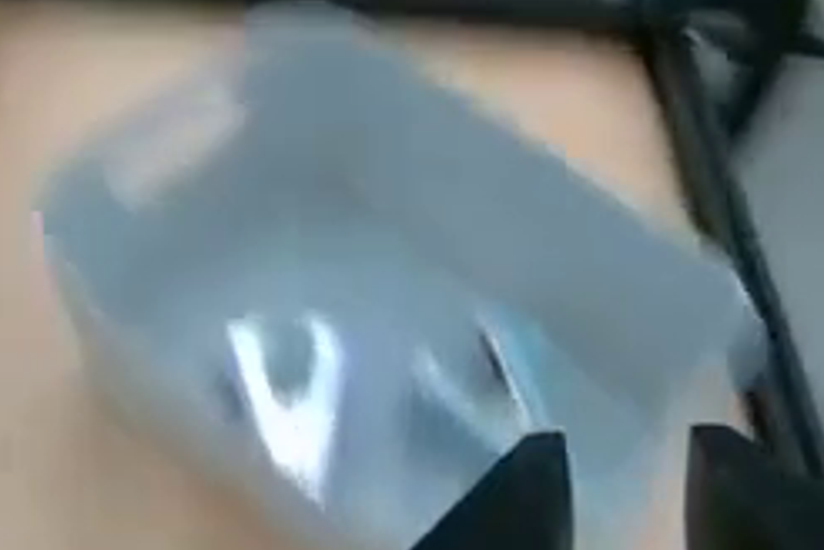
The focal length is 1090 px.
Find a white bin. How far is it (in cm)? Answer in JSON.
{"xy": [306, 189], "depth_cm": 42.8}
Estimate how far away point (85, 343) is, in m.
0.35
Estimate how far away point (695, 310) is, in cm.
36.5
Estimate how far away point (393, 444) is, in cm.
37.4
